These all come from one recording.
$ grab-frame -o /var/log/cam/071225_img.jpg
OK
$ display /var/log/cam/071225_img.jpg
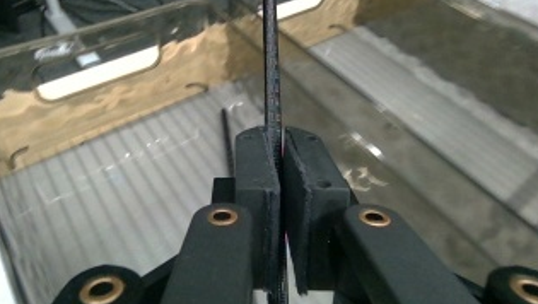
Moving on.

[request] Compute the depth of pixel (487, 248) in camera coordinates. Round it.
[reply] Roughly 7in from the viewpoint.
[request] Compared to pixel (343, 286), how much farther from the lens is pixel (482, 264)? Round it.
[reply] Pixel (482, 264) is farther by 3in.
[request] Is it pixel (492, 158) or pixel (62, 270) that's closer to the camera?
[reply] Pixel (62, 270), by the look of it.
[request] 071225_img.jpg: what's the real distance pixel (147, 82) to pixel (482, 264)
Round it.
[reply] ~9in
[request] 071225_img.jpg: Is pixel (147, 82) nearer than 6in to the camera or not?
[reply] No
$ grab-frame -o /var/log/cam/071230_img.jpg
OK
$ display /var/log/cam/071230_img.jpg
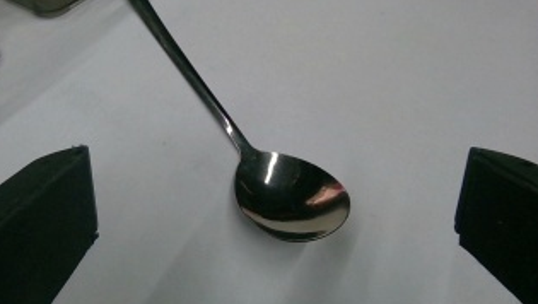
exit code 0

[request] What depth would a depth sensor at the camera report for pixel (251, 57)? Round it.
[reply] Maybe 8in.
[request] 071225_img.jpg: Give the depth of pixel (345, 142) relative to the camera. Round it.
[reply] 8in or so.
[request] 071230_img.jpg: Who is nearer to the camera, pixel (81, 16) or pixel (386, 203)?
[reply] That's pixel (386, 203).
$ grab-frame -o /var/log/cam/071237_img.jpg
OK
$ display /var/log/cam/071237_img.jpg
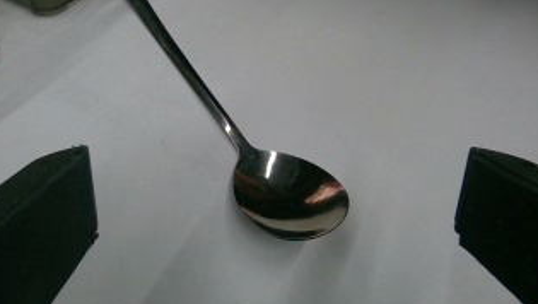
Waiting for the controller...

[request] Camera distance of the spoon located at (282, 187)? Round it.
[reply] The camera is 5in from the spoon located at (282, 187).
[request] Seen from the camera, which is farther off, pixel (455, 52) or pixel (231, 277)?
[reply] It would be pixel (455, 52).
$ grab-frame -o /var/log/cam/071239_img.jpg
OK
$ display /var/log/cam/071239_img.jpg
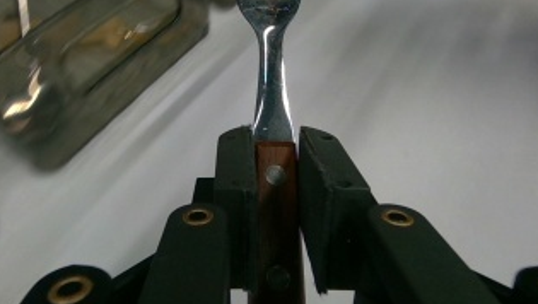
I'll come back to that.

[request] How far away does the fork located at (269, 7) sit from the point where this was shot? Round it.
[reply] Its depth is about 5in.
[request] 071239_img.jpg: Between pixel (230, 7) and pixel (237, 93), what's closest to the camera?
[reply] Pixel (237, 93), by the look of it.
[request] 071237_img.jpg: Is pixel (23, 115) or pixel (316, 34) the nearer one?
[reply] That's pixel (23, 115).
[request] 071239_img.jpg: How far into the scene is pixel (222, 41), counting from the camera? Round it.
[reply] 10in or so.
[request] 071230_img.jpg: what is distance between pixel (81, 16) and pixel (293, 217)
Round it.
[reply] Around 6in, point to point.
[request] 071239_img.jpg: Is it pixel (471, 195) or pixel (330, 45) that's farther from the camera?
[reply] Pixel (330, 45) is farther.
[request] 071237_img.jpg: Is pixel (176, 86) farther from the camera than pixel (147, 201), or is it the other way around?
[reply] Pixel (176, 86), it's more distant.
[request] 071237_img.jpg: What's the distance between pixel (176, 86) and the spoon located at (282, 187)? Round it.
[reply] They're about 3in apart.
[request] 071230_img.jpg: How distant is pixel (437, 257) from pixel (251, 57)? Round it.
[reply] Just about 5in.
